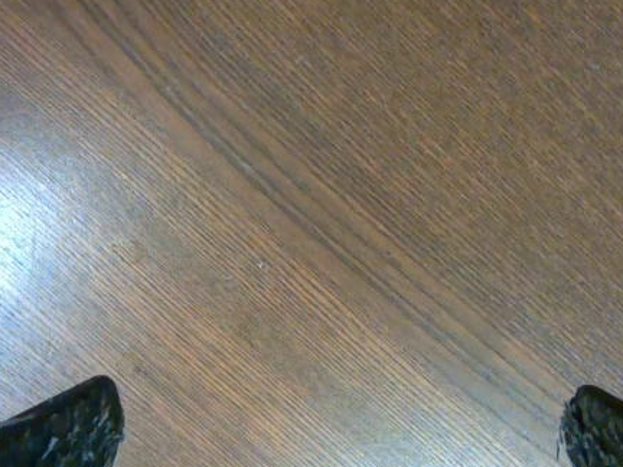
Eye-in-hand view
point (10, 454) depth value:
6.8 cm
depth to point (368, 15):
17.9 cm
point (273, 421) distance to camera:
20.5 cm
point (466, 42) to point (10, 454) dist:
18.0 cm
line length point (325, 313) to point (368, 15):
12.0 cm
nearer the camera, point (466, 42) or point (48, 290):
point (466, 42)
